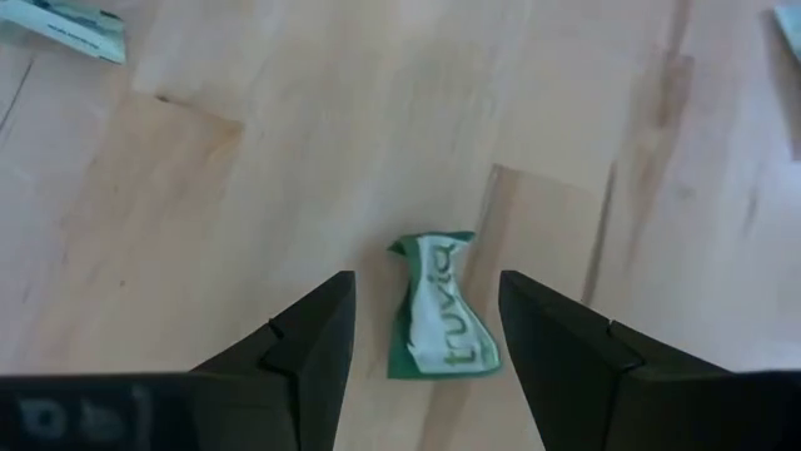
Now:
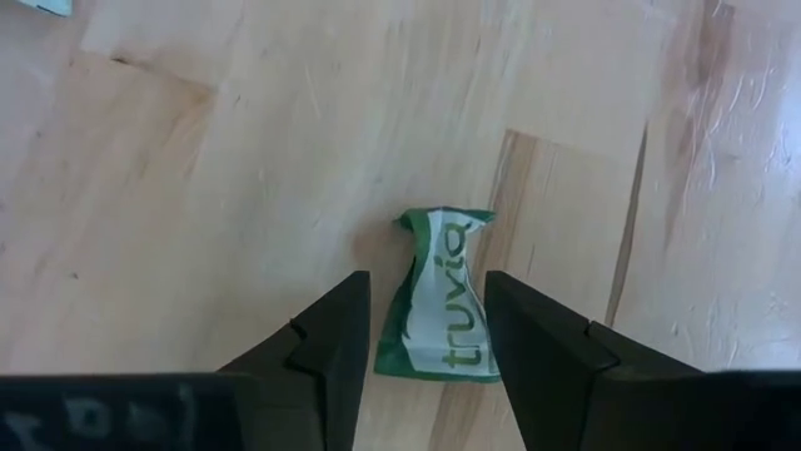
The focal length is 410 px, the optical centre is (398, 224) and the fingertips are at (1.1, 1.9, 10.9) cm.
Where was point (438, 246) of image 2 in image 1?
[429, 265]
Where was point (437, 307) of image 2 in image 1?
[433, 317]
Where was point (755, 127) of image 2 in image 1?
[709, 162]
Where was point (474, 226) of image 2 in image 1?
[458, 246]
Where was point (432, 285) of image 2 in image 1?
[427, 298]
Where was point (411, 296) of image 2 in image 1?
[410, 310]
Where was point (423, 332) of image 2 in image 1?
[425, 339]
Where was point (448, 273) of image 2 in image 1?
[440, 287]
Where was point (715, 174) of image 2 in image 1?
[674, 203]
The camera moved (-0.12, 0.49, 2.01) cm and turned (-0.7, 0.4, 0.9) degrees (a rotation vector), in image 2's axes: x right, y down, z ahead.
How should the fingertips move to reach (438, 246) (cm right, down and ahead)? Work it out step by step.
Match in image 1: (429, 265)
Lens distortion: small, but the parallax is too slight for a reliable depth
Depth: about 11.1 cm
Right of the camera = (x - centre x) * depth / focal length = (438 - 398) * 11.1 / 410 = 1.1 cm
Down from the camera = (y - centre y) * depth / focal length = (246 - 224) * 11.1 / 410 = 0.6 cm
Offset = (right, down, depth) - fingertips = (1.1, 0.6, 11.1) - (1.1, 1.9, 10.9) = (0.0, -1.3, 0.2) cm
Between the fingers? maybe
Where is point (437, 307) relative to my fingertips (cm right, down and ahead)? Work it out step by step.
Match in image 1: (433, 317)
Lens distortion: small
Without the rotation = (433, 317) rotated by (0.7, -0.4, -0.9) degrees = (431, 311)
Shift in x = 431 - 437 = -6 px, too small to triangulate
Depth: about 11.0 cm
Right of the camera = (x - centre x) * depth / focal length = (437 - 398) * 11.0 / 410 = 1.0 cm
Down from the camera = (y - centre y) * depth / focal length = (307 - 224) * 11.0 / 410 = 2.2 cm
Offset = (right, down, depth) - fingertips = (1.0, 2.2, 11.0) - (1.1, 1.9, 10.9) = (-0.1, 0.3, 0.1) cm
Between the fingers? yes
